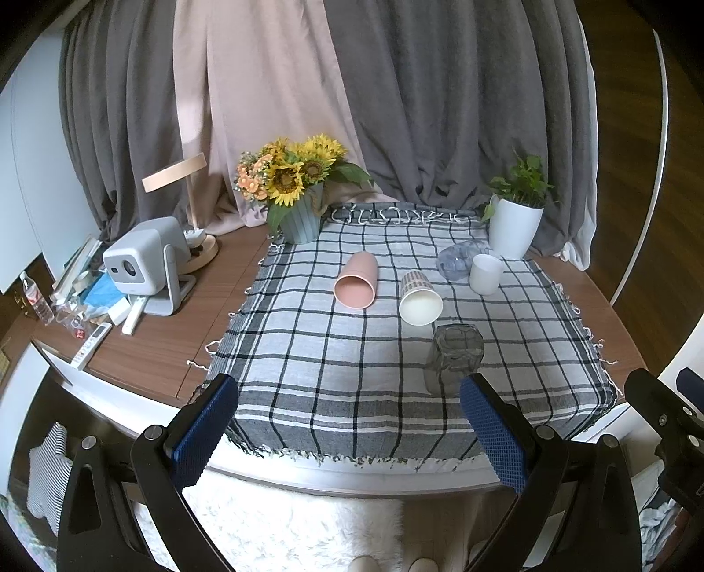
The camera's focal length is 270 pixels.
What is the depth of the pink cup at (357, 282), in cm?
53.5
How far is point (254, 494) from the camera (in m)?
0.802
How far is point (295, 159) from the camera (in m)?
0.510
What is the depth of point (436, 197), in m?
0.734
